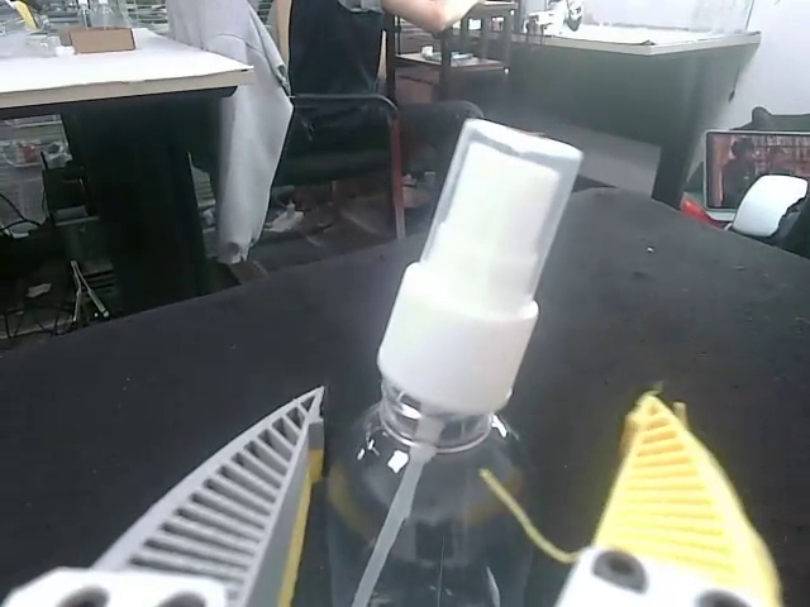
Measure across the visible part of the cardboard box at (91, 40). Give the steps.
Real size ~ 14.8 cm
Edges: (61, 40), (133, 40)
Size in the image = 133 - 61 = 72 px
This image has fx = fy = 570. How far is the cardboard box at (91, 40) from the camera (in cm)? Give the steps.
Depth = focal length * real size / size in the image = 570 * 14.8 / 72 = 117.2 cm
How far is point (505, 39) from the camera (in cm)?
168.3
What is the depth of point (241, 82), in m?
0.965
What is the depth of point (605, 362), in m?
0.282
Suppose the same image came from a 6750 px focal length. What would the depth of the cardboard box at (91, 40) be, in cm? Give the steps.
Depth = focal length * real size / size in the image = 6750 * 14.8 / 72 = 1387.5 cm
